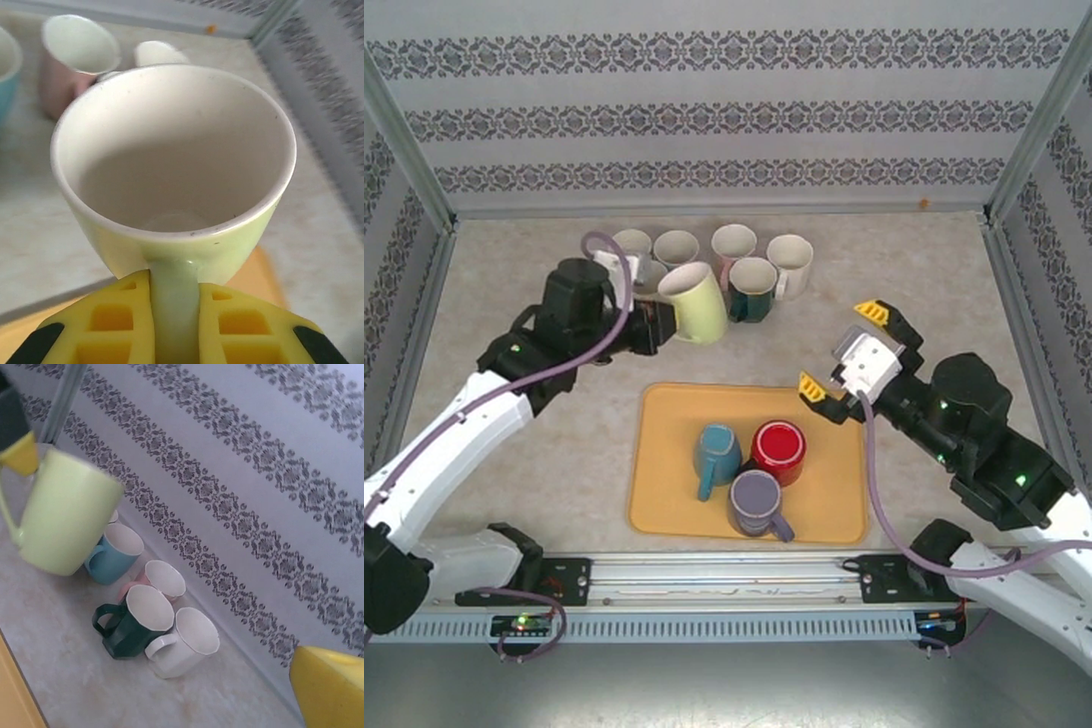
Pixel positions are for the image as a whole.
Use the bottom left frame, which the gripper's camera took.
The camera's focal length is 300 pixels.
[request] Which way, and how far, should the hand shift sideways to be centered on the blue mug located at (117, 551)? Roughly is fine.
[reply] Left by 4 centimetres
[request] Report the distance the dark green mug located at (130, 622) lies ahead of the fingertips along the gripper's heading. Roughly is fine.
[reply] 26 centimetres
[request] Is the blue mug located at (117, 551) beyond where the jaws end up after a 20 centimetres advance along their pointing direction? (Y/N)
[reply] Y
